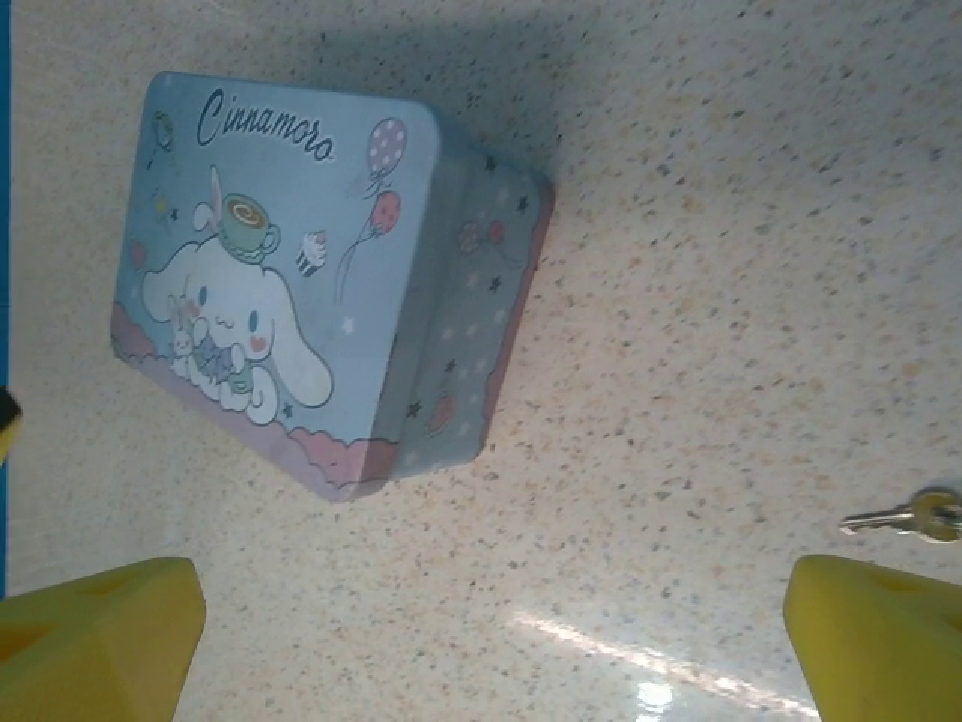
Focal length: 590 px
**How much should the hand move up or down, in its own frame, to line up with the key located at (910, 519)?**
0.041 m down

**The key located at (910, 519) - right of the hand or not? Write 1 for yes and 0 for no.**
1

